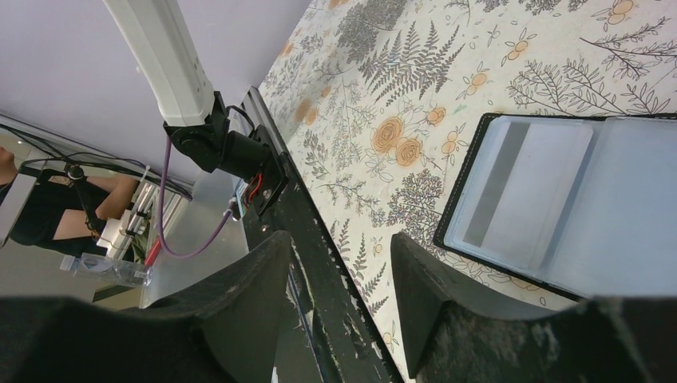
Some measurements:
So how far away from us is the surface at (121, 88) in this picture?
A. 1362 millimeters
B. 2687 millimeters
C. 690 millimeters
C
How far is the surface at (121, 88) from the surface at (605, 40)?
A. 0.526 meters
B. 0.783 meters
B
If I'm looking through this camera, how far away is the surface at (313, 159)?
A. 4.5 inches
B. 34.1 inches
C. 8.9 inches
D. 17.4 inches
D
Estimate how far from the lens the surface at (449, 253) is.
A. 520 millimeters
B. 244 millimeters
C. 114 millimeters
B
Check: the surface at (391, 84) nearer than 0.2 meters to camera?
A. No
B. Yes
A
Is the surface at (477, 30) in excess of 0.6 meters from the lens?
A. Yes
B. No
B
